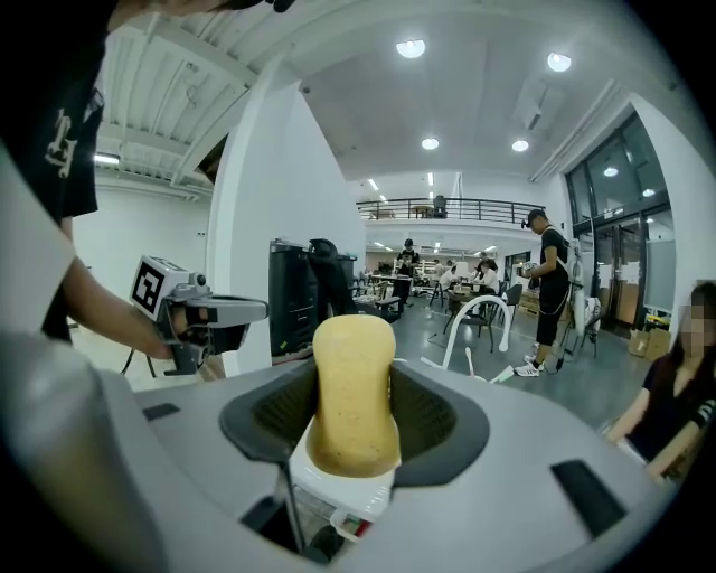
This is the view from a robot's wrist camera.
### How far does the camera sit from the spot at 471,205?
Roughly 489.8 cm.

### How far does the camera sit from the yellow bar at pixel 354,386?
Roughly 9.6 cm.

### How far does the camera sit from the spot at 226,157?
Roughly 120.2 cm.

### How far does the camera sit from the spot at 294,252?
Roughly 133.4 cm.

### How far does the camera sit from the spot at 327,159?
Roughly 250.6 cm.

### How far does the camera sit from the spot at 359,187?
Roughly 673.3 cm.

